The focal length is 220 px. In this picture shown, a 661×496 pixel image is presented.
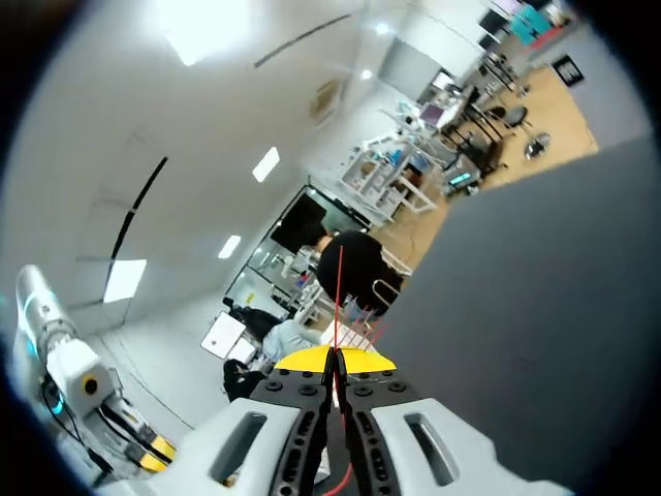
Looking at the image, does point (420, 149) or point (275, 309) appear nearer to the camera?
point (420, 149)

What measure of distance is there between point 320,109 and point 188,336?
4.93 m

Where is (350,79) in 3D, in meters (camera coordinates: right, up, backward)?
(0.291, 3.527, -3.387)

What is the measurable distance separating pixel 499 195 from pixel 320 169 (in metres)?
4.82

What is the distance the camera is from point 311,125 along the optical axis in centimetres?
387.7

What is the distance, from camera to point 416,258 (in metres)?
2.53

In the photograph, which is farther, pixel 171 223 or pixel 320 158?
pixel 320 158

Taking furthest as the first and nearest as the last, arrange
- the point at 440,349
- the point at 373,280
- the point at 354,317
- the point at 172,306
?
the point at 172,306
the point at 354,317
the point at 373,280
the point at 440,349

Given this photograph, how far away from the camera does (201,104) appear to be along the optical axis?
53.36 inches

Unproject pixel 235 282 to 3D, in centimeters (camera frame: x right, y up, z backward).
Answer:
(-257.5, -76.7, -514.8)

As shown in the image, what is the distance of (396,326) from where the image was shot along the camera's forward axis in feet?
1.54

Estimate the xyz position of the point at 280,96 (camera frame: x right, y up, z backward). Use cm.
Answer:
(-75.5, 210.8, -232.2)

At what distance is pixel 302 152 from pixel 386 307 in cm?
419.7

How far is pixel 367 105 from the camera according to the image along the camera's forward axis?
4.55 m

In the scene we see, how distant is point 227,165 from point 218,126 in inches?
31.61

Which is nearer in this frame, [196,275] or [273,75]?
[273,75]

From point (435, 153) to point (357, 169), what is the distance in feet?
8.47

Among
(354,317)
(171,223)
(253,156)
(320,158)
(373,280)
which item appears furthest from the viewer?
(320,158)

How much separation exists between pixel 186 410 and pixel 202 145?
309.4 centimetres

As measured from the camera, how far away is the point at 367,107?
456.0cm

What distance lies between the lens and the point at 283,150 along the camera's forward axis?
3714 millimetres

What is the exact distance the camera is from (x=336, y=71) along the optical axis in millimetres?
2829

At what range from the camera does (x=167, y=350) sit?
7.487 feet
